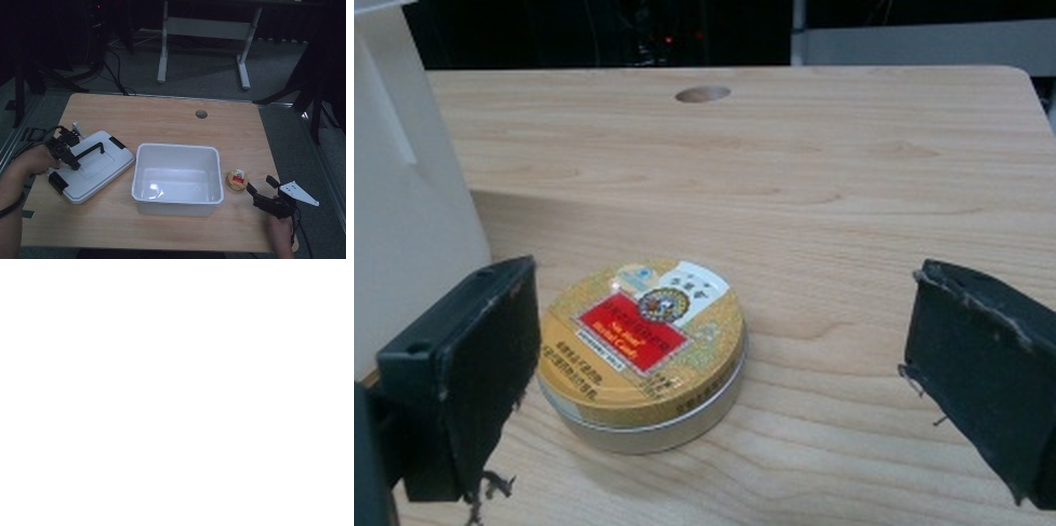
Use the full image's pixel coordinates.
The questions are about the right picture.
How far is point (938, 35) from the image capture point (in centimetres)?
120.3

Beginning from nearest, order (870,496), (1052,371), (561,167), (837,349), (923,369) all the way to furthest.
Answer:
1. (1052,371)
2. (923,369)
3. (870,496)
4. (837,349)
5. (561,167)

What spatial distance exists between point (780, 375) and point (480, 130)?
36.7cm

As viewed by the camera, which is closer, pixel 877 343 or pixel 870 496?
pixel 870 496

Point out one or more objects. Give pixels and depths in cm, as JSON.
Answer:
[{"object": "round gold tin", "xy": [644, 354], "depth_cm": 14.8}]

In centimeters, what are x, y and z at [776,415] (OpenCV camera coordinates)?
(2.3, 4.9, 15.5)

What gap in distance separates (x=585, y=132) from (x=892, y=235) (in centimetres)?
25.4

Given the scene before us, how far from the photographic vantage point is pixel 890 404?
0.509ft

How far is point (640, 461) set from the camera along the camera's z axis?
0.14 meters

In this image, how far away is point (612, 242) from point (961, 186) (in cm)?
18.7

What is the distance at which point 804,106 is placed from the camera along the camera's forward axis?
14.98 inches

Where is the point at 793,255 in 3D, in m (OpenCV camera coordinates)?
(0.041, -0.004, 0.223)

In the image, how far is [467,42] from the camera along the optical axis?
63.31 inches

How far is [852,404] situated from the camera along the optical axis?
6.14 inches

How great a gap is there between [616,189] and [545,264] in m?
0.08

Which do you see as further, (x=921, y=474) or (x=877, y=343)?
(x=877, y=343)

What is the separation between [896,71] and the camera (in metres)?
0.43

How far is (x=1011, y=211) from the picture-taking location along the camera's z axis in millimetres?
239
